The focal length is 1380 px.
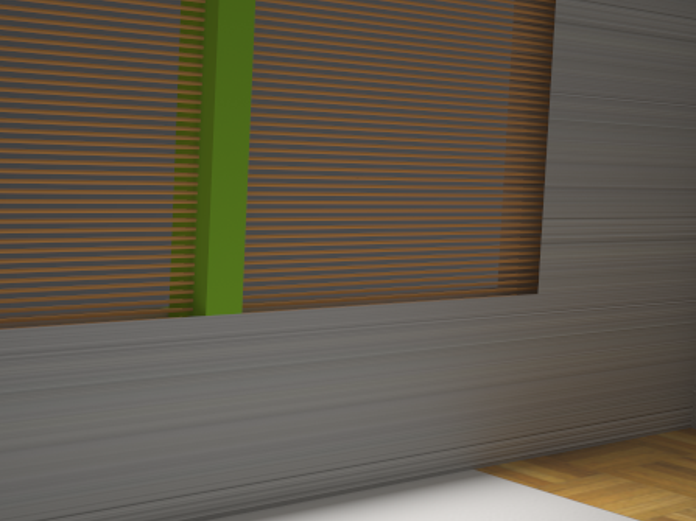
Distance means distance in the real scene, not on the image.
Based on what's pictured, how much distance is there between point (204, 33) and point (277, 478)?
4.87ft

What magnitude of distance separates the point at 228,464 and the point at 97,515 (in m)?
0.47

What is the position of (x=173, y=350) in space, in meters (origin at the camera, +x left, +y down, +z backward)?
(0.53, 0.28, -4.37)

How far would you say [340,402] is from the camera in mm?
4815

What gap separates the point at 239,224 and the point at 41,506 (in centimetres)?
104

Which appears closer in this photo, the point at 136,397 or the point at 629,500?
the point at 136,397

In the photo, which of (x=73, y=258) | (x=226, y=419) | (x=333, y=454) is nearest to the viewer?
(x=73, y=258)

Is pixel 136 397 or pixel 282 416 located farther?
pixel 282 416

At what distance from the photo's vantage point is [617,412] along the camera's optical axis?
19.0 feet

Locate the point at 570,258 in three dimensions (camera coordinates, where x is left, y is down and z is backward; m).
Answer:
(-0.90, -0.01, -5.49)

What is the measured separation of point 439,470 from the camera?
203 inches

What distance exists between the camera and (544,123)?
5417 mm

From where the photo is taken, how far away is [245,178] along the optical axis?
446 centimetres

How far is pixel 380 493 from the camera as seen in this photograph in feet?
16.0

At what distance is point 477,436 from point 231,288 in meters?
1.30

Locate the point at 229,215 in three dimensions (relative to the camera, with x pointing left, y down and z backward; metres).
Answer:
(0.37, -0.14, -4.44)

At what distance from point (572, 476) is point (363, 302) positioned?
3.42ft

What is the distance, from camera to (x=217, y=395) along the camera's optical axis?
4492 mm

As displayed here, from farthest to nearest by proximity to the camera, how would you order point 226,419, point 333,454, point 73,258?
point 333,454
point 226,419
point 73,258

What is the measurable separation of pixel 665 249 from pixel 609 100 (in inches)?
30.1

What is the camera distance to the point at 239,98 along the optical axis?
441cm

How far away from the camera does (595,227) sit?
557 cm
